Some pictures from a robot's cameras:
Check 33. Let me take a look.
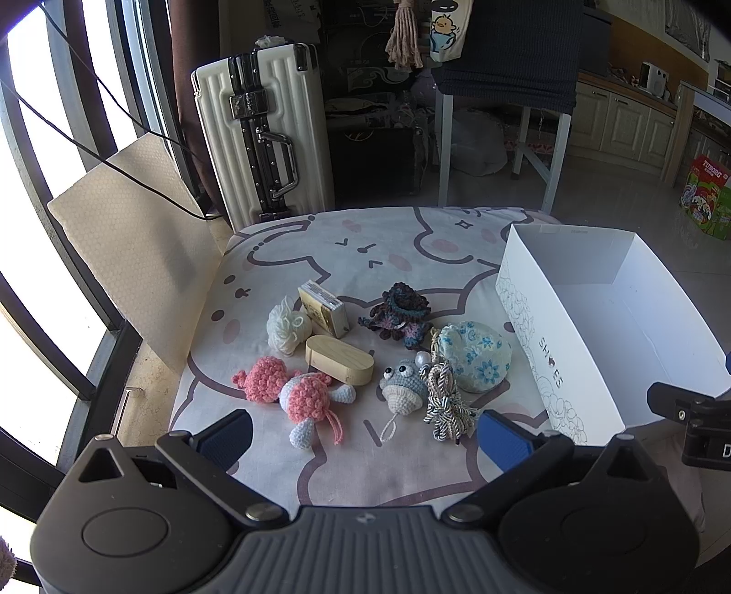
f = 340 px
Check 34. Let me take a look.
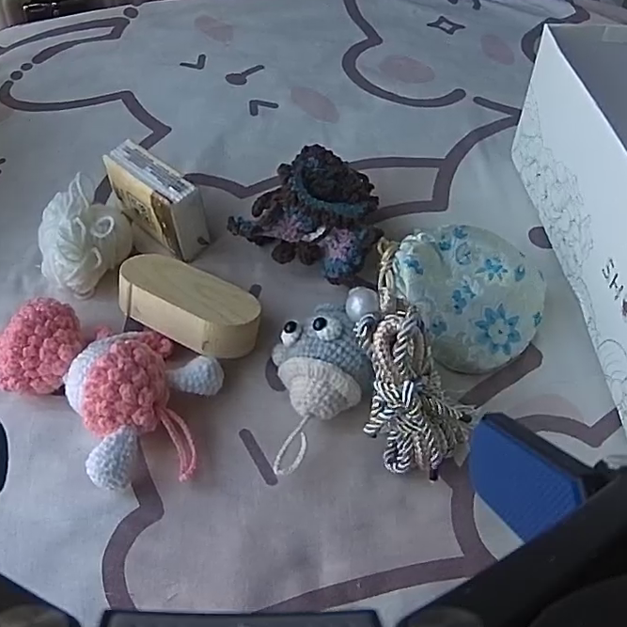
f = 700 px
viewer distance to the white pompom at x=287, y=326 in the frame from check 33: 42 centimetres
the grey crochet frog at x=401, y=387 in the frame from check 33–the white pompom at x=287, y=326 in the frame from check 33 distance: 17 centimetres
